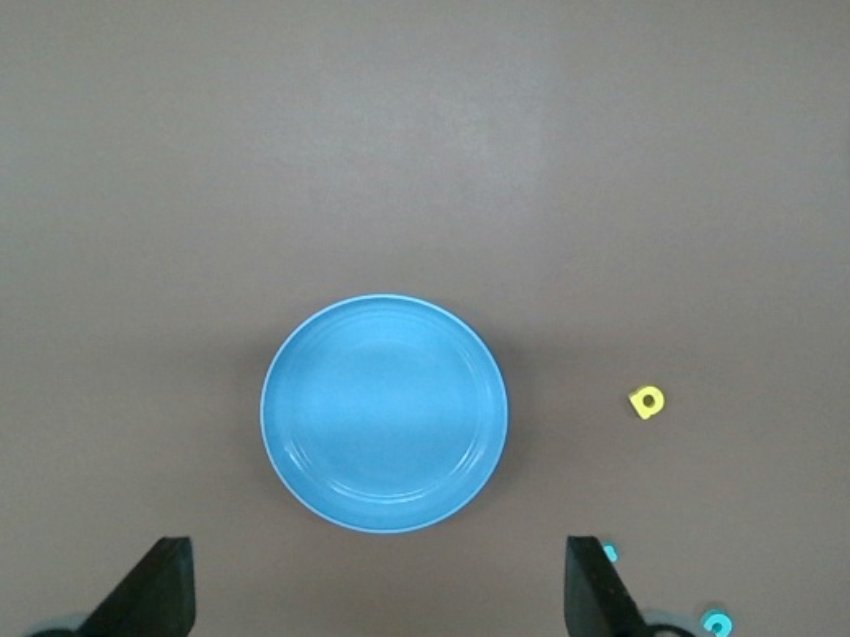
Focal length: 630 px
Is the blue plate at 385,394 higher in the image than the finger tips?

yes

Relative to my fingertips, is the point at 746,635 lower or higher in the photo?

lower

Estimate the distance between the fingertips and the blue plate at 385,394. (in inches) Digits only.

14.2

